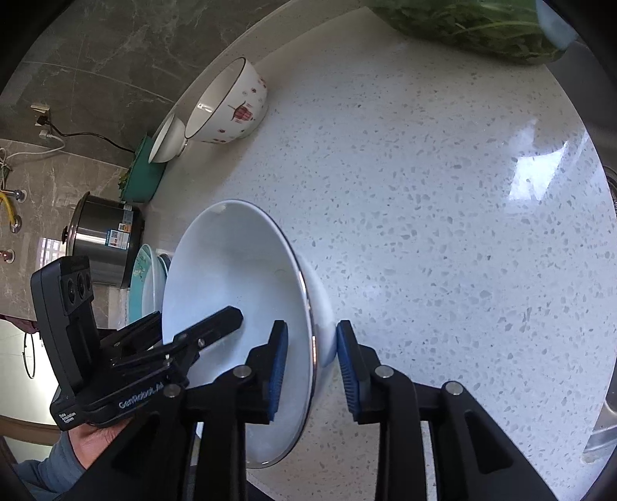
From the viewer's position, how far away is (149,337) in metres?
0.17

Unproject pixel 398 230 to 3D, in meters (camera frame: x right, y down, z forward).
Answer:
(0.047, -0.018, 0.117)

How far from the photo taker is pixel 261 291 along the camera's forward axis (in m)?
0.16

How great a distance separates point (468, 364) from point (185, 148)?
512mm

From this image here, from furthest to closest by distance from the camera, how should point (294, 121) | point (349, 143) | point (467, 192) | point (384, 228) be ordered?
point (294, 121) → point (349, 143) → point (384, 228) → point (467, 192)

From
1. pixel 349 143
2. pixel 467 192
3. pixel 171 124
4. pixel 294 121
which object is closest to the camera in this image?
pixel 467 192

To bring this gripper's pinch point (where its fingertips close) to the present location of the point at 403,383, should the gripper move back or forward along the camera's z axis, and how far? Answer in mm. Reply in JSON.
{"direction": "back", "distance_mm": 62}

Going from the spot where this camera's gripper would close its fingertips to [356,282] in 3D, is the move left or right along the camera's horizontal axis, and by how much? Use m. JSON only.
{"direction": "right", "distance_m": 0.025}

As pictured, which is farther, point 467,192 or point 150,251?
point 150,251

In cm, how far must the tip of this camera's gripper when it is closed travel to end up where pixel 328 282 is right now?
3.0

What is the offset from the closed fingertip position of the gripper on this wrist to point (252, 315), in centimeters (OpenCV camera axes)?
(-4.2, 0.0, 3.6)

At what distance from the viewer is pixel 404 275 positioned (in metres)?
0.11

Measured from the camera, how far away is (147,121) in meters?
0.41

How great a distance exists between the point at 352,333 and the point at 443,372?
0.05m

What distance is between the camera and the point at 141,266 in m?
0.30

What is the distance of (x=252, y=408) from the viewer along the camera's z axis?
0.202ft

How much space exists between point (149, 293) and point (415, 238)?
356 millimetres

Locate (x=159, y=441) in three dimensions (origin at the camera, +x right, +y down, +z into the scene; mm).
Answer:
(-41, 48, 41)

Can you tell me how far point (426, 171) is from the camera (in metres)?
0.11

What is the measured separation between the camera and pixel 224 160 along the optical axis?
9.83 inches

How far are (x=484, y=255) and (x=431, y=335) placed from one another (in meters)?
0.05

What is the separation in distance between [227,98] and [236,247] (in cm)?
13.3

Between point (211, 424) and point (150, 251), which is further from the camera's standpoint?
point (150, 251)

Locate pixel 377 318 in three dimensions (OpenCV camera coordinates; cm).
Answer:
(3.6, 2.8, 11.8)

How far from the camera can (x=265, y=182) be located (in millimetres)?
192

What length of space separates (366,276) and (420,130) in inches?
3.70

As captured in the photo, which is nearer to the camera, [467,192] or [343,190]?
[467,192]
